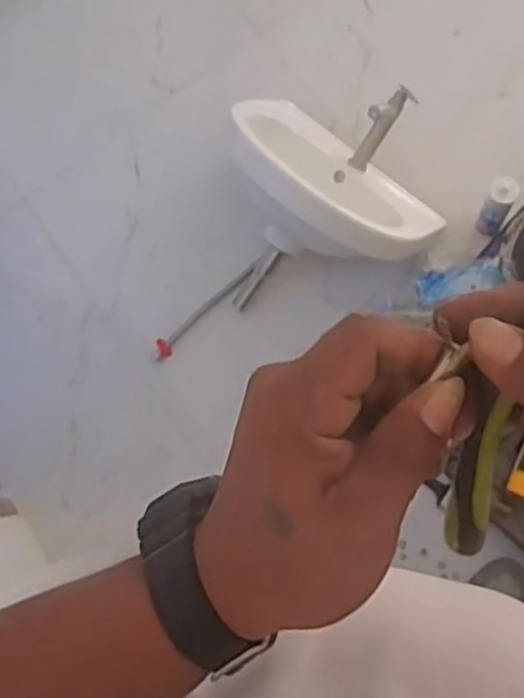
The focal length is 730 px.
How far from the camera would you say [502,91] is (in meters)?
1.474

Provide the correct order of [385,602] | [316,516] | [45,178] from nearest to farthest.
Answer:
[316,516] < [385,602] < [45,178]

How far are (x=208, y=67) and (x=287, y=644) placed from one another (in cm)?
145.0

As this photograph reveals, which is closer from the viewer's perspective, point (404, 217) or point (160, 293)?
point (404, 217)

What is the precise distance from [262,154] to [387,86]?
0.477 m

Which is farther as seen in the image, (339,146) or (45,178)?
(45,178)

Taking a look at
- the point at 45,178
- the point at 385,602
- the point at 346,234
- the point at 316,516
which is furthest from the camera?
the point at 45,178

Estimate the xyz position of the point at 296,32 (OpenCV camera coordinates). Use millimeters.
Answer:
(75, -711, 1559)

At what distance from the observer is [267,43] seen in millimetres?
1559

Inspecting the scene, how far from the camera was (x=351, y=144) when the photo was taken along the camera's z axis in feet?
4.812

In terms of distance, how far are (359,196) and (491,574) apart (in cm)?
70.1

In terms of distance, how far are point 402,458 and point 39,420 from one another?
4.385ft

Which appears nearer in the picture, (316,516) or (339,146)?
(316,516)

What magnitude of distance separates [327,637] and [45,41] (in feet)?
5.335

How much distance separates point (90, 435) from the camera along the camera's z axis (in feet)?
4.851

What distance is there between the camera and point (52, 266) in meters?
1.499

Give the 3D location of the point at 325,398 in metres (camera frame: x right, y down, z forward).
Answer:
(0.023, 0.016, 0.259)

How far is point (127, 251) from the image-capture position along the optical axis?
4.938 feet

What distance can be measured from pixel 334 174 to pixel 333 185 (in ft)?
0.079

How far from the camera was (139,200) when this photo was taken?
5.016 ft

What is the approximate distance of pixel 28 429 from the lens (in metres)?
1.514

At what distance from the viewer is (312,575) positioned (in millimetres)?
263

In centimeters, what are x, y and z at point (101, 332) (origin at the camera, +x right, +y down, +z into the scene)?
(-31.6, -3.8, 148.4)
